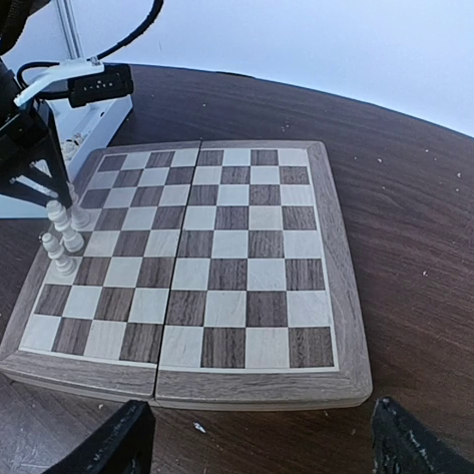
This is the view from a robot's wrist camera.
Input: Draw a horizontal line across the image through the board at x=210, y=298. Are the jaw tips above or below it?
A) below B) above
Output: A
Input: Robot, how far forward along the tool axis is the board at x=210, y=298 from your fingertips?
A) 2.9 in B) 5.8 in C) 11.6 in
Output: B
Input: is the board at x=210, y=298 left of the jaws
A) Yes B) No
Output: A
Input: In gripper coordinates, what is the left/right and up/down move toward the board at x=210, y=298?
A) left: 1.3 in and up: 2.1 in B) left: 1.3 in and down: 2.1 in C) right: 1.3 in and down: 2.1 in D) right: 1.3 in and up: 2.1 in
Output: B
